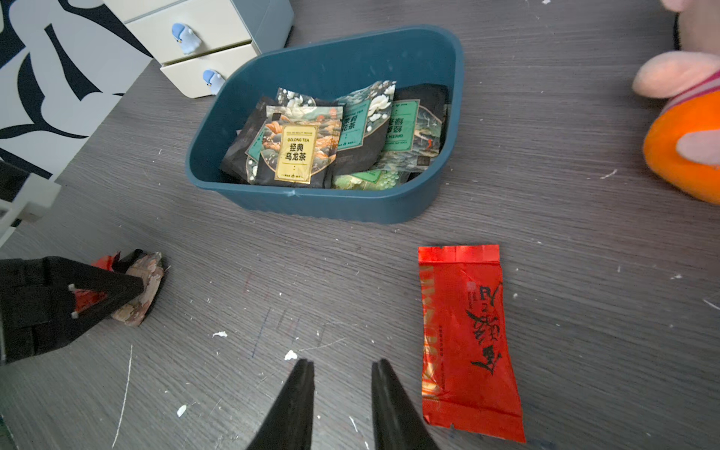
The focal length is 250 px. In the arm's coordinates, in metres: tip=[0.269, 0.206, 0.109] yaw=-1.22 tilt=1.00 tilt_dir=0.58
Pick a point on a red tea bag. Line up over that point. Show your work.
Red tea bag: at (471, 399)
Going straight down, the gripper lands at: (395, 372)
Gap right in the picture ≈ 0.045 m
Gap up in the picture ≈ -0.013 m
Picture right, in the arm's axes = (cos(yaw), sin(yaw)) = (cos(-1.22), sin(-1.22)) = (0.344, -0.939)
Picture up, in the arm's axes = (-sin(yaw), cos(yaw)) = (0.939, 0.344)
Move = gap right · picture right + gap up · picture up = 0.045 · (0.344, -0.939) + (-0.013) · (0.939, 0.344) = (0.003, -0.047) m
Goal = tip + move = (0.269, 0.206) + (0.003, -0.047) = (0.272, 0.159) m
Distance to move = √(0.003² + (-0.047)²) = 0.047 m
Lined up before moving (within 0.02 m)? 0.047 ≥ 0.02, so no
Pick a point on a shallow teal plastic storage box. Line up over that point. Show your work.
Shallow teal plastic storage box: at (413, 55)
Going straight down, the gripper lands at: (395, 372)
Gap right in the picture ≈ 0.046 m
Gap up in the picture ≈ 0.238 m
Picture right, in the arm's axes = (cos(yaw), sin(yaw)) = (cos(-1.22), sin(-1.22)) = (0.344, -0.939)
Picture up, in the arm's axes = (-sin(yaw), cos(yaw)) = (0.939, 0.344)
Move = gap right · picture right + gap up · picture up = 0.046 · (0.344, -0.939) + 0.238 · (0.939, 0.344) = (0.239, 0.039) m
Goal = tip + move = (0.269, 0.206) + (0.239, 0.039) = (0.508, 0.245) m
Distance to move = √(0.239² + 0.039²) = 0.242 m
Lined up before moving (within 0.02 m)? 0.242 ≥ 0.02, so no
